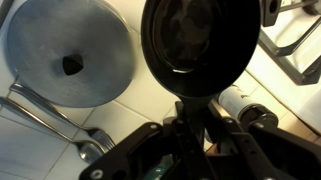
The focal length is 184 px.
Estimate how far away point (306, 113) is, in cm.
41.2
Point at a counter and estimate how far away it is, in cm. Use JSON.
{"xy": [143, 100], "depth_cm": 31.0}
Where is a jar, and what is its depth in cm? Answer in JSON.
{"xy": [235, 101], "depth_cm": 27.7}
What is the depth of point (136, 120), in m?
0.326
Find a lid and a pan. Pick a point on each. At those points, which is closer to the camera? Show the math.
Lid: pixel (73, 47), depth ≈ 22.7 cm
Pan: pixel (200, 79), depth ≈ 16.7 cm
Comparison: 16.7 < 22.7
Answer: pan
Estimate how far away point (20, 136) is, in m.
0.296
